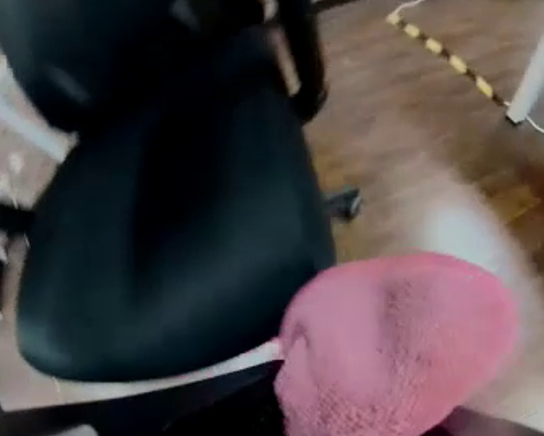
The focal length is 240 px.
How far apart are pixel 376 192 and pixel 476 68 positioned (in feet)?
2.463

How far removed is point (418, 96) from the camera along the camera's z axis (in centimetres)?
73.6

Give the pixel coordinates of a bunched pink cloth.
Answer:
[395, 350]

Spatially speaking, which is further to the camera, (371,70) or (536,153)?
(371,70)

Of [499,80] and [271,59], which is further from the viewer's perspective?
[499,80]

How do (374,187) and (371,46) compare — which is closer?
(374,187)

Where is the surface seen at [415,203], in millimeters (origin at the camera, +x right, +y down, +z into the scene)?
(389, -47, 593)

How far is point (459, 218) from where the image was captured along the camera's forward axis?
1.724 feet

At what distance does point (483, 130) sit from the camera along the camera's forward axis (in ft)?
1.942

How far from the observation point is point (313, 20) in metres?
0.209

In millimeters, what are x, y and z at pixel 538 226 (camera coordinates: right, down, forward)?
(698, 3, 414)

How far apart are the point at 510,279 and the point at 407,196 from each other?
1.161ft

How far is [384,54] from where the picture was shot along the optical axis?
34.98 inches

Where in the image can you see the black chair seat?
[180, 239]

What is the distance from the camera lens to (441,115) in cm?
67.1

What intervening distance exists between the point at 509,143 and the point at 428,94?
1.092ft

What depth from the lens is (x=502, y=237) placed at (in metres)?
0.453

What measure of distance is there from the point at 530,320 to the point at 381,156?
61.6cm

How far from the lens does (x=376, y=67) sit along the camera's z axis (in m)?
0.867
